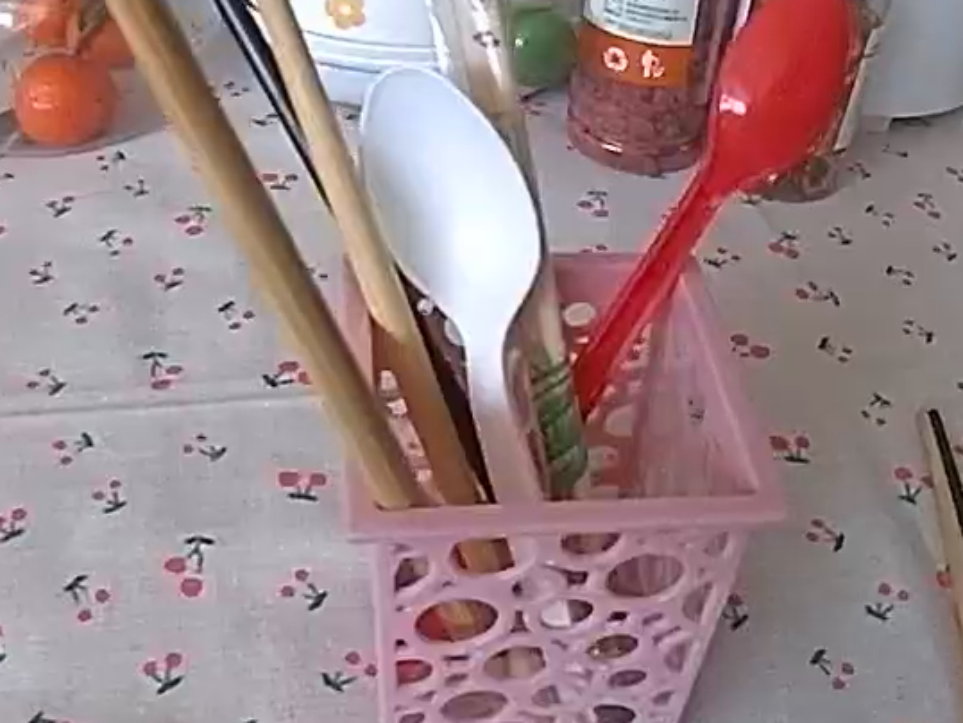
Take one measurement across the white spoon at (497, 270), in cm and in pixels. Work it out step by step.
Real size ≈ 2.5 cm
Endpoints: (431, 300), (543, 251)
Apparent size = √((543 − 431)² + (300 − 251)²) = 122 px
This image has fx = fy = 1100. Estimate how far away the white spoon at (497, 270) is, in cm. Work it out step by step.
Distance from the camera = focal length × real size / apparent size = 1100 × 2.5 / 122 = 22.5 cm
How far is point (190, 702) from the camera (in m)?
0.264
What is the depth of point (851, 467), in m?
0.327
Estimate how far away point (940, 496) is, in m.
0.318
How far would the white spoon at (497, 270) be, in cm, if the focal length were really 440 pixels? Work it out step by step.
Distance from the camera = focal length × real size / apparent size = 440 × 2.5 / 122 = 9.0 cm
